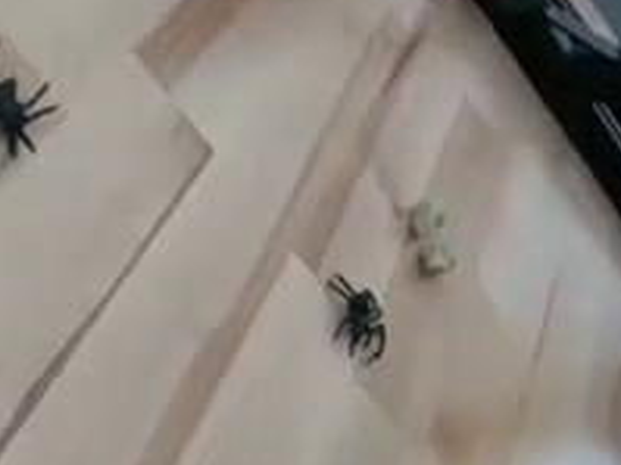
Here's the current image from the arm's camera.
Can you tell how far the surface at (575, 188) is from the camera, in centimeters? 59.7
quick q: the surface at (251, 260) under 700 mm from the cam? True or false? true
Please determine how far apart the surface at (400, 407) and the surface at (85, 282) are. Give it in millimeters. 145
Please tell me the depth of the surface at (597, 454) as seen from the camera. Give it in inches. 19.1
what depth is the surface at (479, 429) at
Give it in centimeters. 41.0
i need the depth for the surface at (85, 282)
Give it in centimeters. 27.3
